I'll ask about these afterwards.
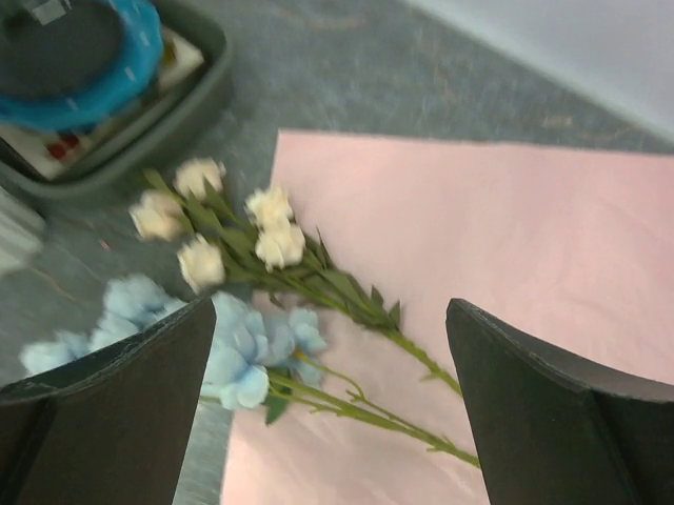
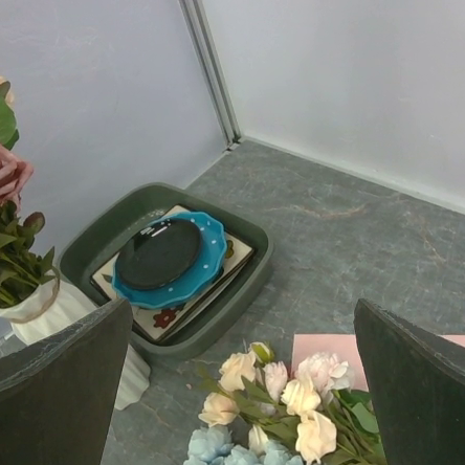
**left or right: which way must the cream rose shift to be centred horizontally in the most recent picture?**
Left.

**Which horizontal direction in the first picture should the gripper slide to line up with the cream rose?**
Left.

